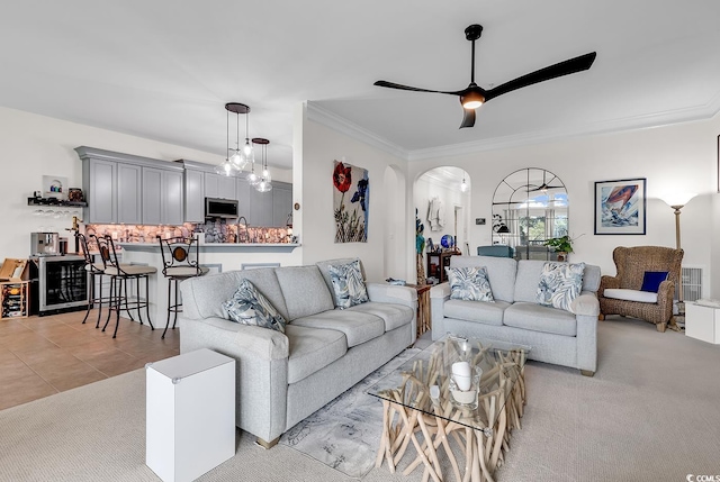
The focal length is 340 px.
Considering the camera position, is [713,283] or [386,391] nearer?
[386,391]

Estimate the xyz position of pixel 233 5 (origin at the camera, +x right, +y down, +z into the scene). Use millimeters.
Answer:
(-916, -1710, 2475)

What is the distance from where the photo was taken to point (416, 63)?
3.30m

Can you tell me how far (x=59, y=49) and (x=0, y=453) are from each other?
10.7 ft

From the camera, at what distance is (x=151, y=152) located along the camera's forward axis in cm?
618

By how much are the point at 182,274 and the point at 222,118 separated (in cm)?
241

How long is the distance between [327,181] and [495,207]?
308cm

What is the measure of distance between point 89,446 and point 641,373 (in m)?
3.99

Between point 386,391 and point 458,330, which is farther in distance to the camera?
point 458,330

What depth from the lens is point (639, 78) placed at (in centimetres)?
359

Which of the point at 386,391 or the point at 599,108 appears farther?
the point at 599,108

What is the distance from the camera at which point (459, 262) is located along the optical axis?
399cm

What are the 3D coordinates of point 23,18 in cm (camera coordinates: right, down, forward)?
(-262, -173, 266)

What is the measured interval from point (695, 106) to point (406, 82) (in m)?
3.78

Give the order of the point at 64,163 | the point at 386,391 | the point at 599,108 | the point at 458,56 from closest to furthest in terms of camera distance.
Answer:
the point at 386,391 < the point at 458,56 < the point at 599,108 < the point at 64,163

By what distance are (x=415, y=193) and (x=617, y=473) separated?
6.05 meters

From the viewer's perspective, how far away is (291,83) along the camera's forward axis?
3752 millimetres

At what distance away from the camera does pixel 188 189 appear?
6555 millimetres

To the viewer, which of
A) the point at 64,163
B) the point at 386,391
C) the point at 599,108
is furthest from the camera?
the point at 64,163

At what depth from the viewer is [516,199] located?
580 centimetres

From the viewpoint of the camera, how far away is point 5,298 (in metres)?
4.52

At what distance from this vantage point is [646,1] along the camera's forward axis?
2406 millimetres

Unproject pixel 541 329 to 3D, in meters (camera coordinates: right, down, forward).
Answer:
(1.60, 0.78, 3.00)
